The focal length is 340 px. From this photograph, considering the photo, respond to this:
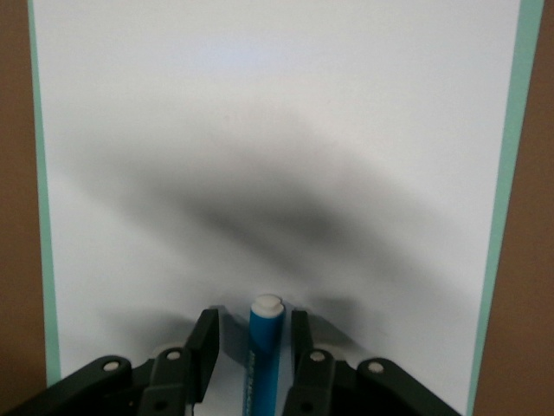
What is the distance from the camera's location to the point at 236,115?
0.499 feet

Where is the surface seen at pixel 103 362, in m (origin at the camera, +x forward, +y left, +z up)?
(0.109, 0.058, -0.050)

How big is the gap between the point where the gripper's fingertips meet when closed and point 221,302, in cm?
2.3

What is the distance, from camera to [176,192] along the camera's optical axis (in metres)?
0.16

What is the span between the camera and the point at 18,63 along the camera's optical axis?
0.15 meters

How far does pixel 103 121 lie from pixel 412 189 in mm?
147

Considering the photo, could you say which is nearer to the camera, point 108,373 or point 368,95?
point 108,373

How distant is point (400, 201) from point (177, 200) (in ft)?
0.34

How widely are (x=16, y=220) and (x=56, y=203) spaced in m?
0.02

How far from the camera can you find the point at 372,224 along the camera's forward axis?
0.16m

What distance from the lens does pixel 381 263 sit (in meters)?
0.16

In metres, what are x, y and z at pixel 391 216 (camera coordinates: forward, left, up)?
(0.156, -0.053, -0.003)

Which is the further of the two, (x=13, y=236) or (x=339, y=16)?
(x=13, y=236)

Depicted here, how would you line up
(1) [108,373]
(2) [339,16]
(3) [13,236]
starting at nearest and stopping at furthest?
(1) [108,373]
(2) [339,16]
(3) [13,236]

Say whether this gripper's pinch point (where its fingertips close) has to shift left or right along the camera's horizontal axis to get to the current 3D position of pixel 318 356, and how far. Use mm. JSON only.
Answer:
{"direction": "right", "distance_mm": 24}

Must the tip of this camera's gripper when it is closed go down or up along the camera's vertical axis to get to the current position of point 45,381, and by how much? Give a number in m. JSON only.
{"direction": "down", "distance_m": 0.032}

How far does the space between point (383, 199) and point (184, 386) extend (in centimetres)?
11.1

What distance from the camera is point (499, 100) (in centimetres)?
14.7

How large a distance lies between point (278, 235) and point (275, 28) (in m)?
0.09

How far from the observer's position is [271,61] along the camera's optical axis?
0.15 m

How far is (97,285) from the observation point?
0.548 feet

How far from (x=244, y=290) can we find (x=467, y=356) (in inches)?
4.56

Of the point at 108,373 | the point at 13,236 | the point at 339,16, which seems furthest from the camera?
the point at 13,236

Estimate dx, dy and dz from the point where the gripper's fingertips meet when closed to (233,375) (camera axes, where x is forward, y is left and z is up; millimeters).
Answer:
(7, 13, -25)

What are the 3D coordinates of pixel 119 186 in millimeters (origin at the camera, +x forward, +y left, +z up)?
(159, 76, 11)

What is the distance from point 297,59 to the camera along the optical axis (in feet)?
0.48

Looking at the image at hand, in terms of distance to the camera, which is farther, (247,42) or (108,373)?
(247,42)
